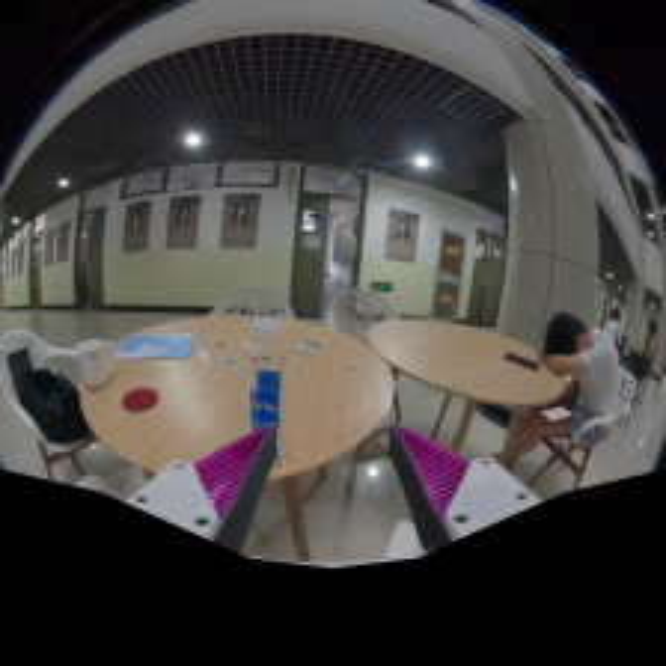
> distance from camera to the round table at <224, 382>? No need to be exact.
Roughly 0.6 m.
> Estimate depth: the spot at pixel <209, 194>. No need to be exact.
Roughly 3.5 m.
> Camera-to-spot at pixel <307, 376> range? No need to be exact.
Roughly 0.6 m.
